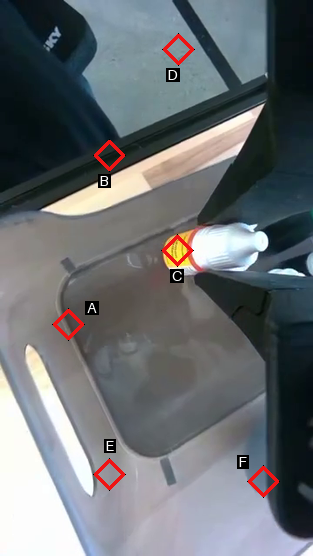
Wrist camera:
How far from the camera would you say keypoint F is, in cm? 16.7 cm or so.
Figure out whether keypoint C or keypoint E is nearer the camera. I'd say keypoint C.
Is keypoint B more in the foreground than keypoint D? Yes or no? Yes
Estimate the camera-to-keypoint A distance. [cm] It's roughly 16.5 cm from the lens.
